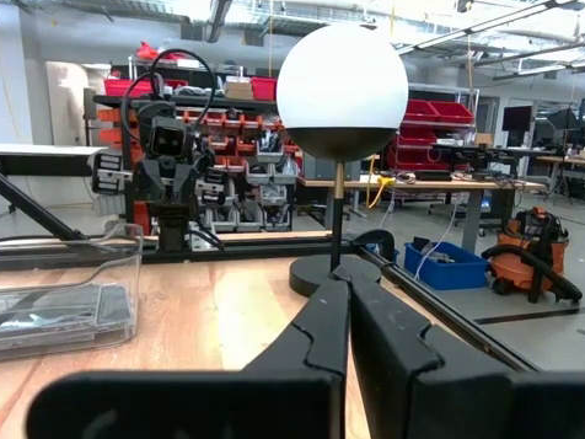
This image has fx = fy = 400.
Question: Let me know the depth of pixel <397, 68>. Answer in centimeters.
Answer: ~55.7 cm.

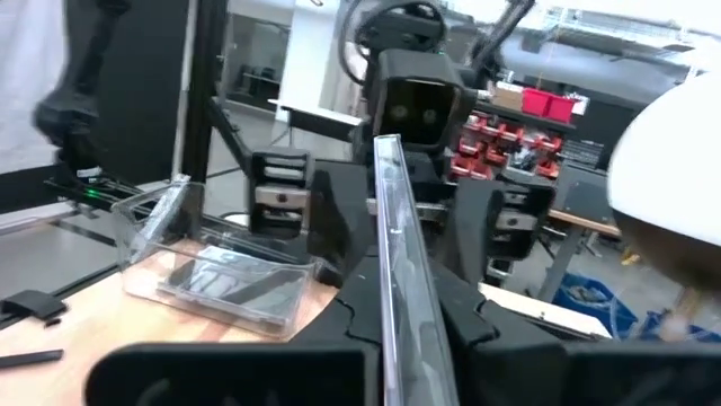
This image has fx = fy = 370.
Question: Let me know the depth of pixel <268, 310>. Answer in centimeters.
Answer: ~45.6 cm.

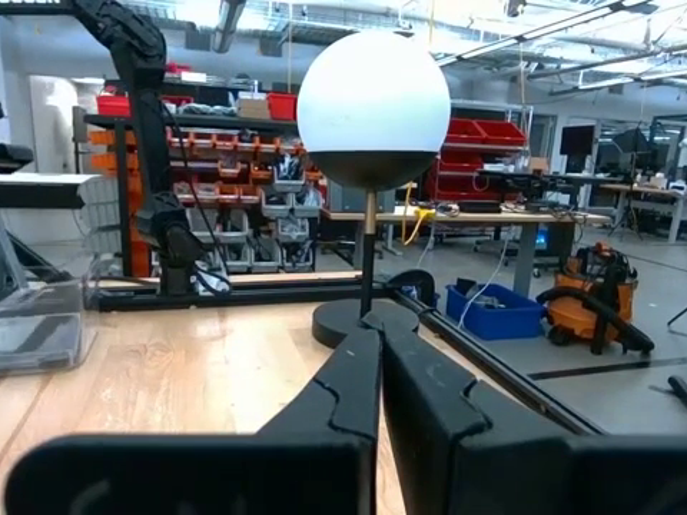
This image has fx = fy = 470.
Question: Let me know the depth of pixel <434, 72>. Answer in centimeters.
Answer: ~56.4 cm.

